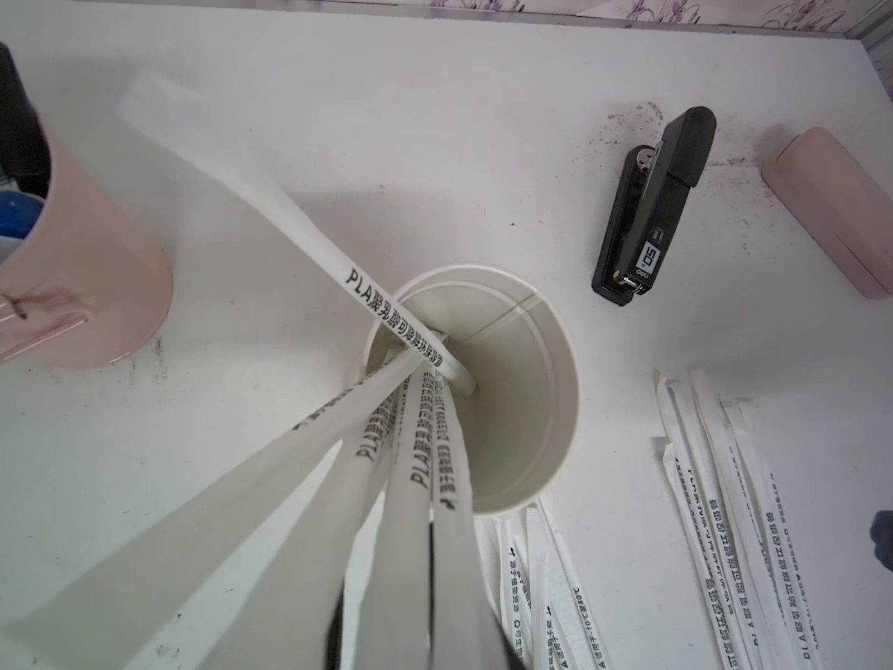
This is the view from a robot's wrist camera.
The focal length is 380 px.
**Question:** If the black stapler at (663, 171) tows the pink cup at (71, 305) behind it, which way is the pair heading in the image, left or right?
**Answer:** right

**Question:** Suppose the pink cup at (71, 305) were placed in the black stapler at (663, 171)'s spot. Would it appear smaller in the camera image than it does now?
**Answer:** yes

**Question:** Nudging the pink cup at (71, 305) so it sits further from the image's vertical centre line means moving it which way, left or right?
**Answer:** left

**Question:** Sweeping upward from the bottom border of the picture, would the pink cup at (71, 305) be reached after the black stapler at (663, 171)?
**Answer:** no

